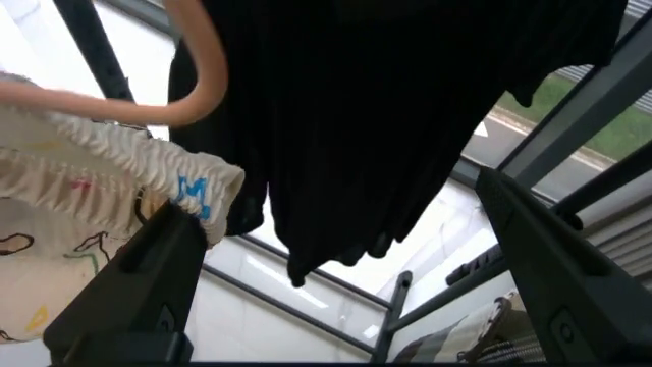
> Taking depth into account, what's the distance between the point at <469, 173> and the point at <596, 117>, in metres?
~0.50 m.
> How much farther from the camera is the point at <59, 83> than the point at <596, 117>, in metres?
~0.38 m.
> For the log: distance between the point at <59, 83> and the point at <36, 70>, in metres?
~0.12 m.
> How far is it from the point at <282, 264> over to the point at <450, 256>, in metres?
~0.61 m.
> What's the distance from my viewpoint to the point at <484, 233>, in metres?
~1.27 m.
